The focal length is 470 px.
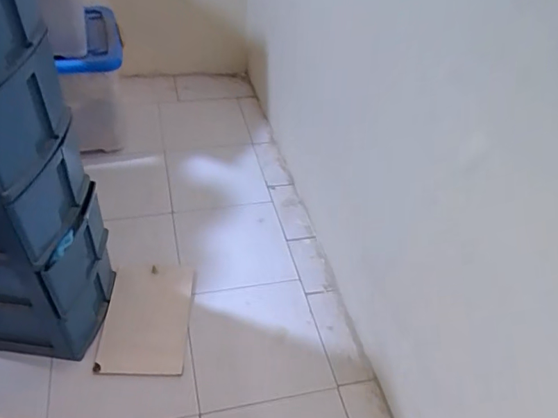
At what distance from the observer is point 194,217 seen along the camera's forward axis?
6.092 ft

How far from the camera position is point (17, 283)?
109.8 centimetres

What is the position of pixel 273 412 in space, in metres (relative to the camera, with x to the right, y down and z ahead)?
(-0.016, 0.555, 1.257)

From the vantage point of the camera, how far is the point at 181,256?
5.764 ft

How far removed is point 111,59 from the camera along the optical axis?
1794mm

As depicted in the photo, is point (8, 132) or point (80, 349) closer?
point (8, 132)

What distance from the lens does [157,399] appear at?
126.7cm

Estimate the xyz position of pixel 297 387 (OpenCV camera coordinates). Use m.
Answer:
(0.052, 0.506, 1.310)

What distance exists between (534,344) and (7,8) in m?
1.32

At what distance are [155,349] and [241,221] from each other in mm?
636

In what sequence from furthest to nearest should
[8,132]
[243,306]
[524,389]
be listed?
[243,306] → [524,389] → [8,132]

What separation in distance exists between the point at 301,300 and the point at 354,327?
20.6 cm

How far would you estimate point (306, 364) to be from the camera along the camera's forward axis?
1.36m

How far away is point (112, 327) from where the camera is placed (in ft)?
4.64

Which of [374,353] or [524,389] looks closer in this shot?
[524,389]

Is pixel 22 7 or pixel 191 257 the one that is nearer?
pixel 22 7

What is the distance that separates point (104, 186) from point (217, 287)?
0.64m

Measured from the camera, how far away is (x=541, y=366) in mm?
1092

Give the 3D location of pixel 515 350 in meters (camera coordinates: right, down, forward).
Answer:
(0.561, 0.338, 1.125)

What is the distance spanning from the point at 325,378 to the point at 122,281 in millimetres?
734

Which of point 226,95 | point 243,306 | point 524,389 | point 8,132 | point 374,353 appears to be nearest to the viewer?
point 8,132

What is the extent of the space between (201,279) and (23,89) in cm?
88.7

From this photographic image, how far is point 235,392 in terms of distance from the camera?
1.29 metres
